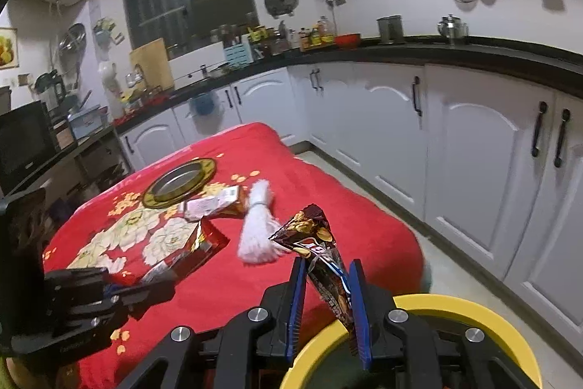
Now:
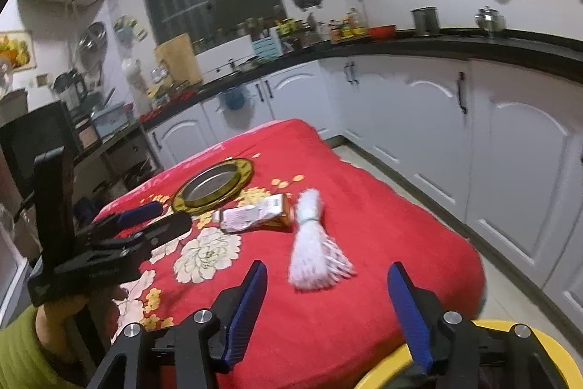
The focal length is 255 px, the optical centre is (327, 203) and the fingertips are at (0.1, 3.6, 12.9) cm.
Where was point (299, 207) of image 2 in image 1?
[251, 195]
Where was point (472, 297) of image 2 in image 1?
[410, 274]
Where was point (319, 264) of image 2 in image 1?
[263, 240]
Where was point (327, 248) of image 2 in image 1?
[272, 226]
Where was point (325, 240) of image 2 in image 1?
[270, 220]
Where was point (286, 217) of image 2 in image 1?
[240, 204]
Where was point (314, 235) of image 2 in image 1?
[260, 216]
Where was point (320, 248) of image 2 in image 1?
[265, 226]
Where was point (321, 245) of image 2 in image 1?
[266, 224]
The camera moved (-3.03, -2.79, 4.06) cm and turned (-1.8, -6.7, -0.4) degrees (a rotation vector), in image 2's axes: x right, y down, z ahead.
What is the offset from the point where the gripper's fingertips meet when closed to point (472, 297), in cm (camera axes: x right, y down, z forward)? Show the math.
Match in image 1: (410, 274)
Lens distortion: too large to triangulate
Depth by eye ~ 25.3 cm
Right of the camera ~ 17.4 cm
Down from the camera ~ 11.2 cm
Offset = (right, down, depth) - fingertips = (17.4, 11.2, 25.3) - (0.1, 3.6, 12.9) = (17.3, 7.6, 12.4) cm
Between the fingers? no
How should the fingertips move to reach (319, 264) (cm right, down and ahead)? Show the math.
Match in image 1: (263, 240)
Lens distortion: small
With the camera's turn undone = (263, 240) rotated by (1.8, 6.7, 0.4) degrees = (294, 231)
Shift in y = 231 - 264 = -33 px
Pixels from centre = 231 - 203 = 28 px
Depth = (focal length * move down - pixels from centre * move ahead) / shift = (255 * (-2.79) - 28 * 4.06) / (-33) = (-711.45 - 113.68) / (-33) = -825.13 / (-33) = 25.0 cm
Right of the camera = (x - centre x) * depth / focal length = (319 - 327) * 25.0 / 255 = -0.8 cm
Down from the camera = (y - centre y) * depth / focal length = (264 - 203) * 25.0 / 255 = 6.0 cm
Offset = (right, down, depth) - fingertips = (-0.8, 6.0, 25.0) - (0.1, 3.6, 12.9) = (-0.9, 2.4, 12.1) cm
Between the fingers? no
